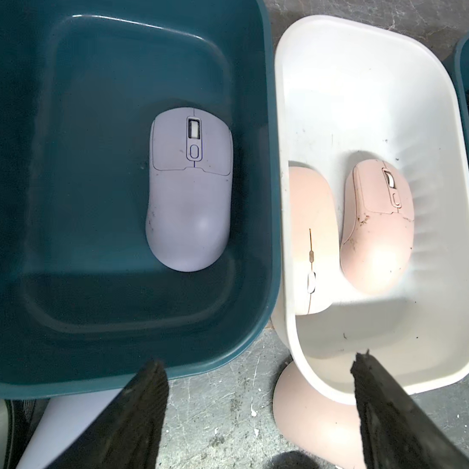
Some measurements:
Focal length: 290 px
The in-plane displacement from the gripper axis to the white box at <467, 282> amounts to 16 centimetres right and 5 centimetres down.
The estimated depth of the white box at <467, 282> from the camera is 22 centimetres.
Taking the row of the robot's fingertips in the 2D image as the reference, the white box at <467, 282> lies above it.
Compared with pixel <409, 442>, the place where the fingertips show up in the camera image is higher.
